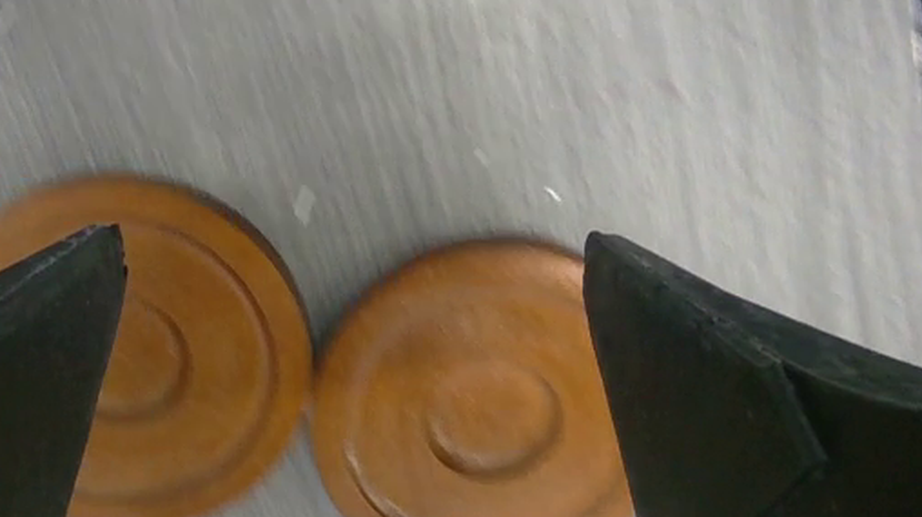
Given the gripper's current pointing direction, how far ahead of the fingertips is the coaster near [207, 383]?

Approx. 0.012 m

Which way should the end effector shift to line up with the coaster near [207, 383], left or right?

Left

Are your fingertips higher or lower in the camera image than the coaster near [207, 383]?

Higher

